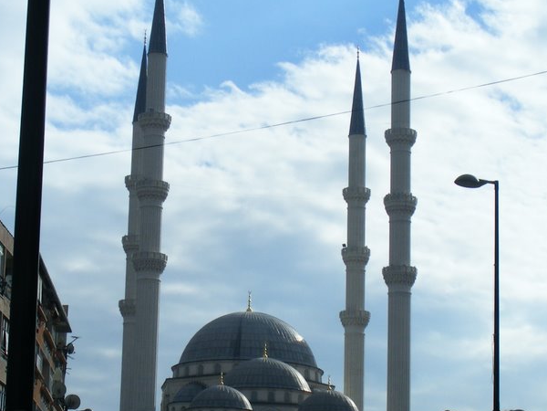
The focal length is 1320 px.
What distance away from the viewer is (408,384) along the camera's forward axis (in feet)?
252

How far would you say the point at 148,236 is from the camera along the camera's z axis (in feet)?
250

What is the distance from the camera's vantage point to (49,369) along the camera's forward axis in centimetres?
4984

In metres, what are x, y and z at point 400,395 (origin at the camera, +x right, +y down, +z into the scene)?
(7.42, 11.04, 76.89)

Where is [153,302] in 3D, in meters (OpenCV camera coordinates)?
(-6.91, 5.60, 75.87)

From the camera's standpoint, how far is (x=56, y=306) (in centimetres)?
5208

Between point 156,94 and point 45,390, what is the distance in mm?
32842

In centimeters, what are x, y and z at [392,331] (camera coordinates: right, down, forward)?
(683, 720, 7578)

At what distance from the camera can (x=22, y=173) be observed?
6.88 metres

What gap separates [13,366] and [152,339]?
69.8 meters

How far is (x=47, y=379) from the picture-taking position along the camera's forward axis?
160ft

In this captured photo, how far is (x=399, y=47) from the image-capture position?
7986cm

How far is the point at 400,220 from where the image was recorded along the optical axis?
7699 centimetres

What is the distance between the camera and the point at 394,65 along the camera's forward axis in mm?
79680
